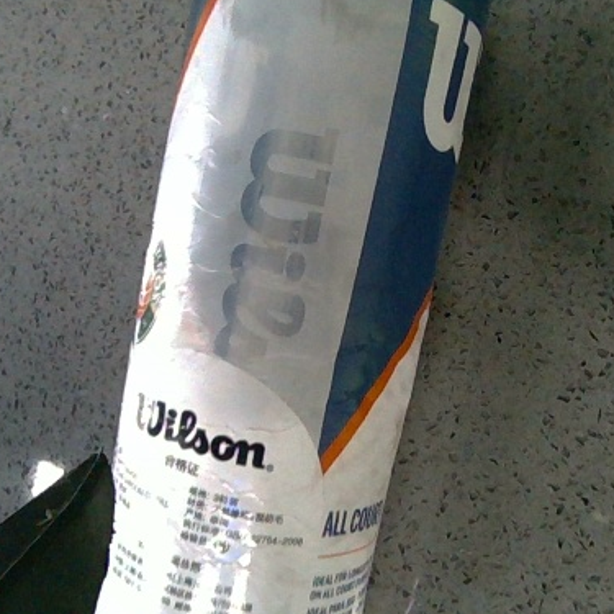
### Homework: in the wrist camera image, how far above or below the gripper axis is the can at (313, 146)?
3.5 centimeters up

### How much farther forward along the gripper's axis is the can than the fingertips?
6.0 centimeters

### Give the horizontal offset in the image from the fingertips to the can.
0.9 centimeters left

